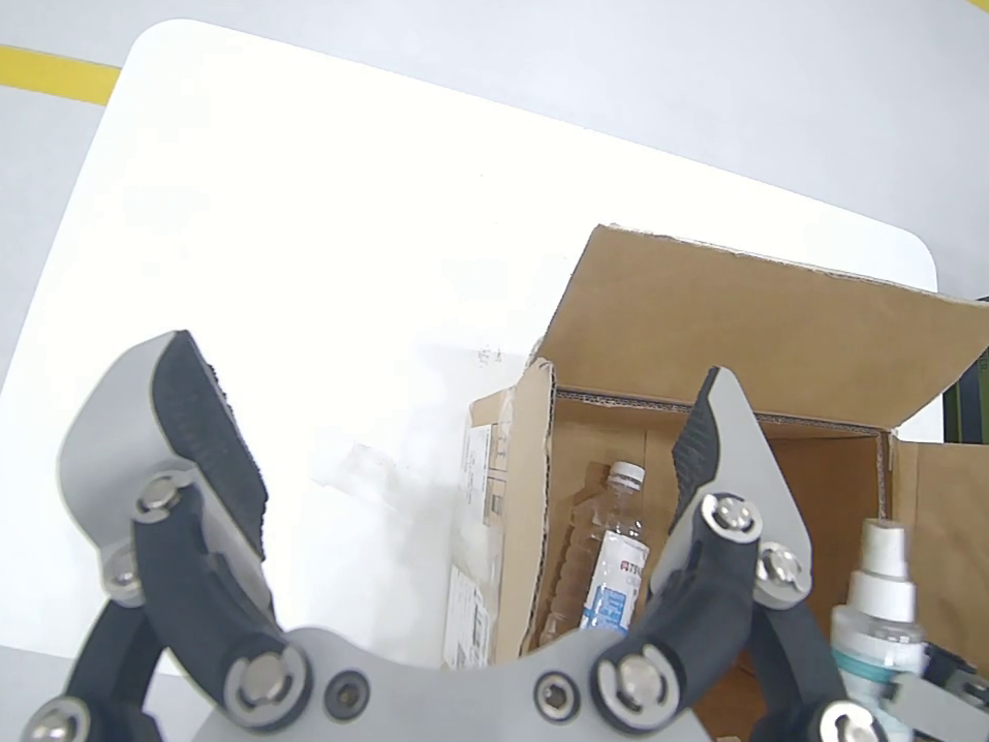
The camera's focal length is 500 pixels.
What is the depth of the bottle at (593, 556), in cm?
40.4
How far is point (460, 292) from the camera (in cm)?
49.2
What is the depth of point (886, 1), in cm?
170.5
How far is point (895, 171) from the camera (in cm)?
153.7
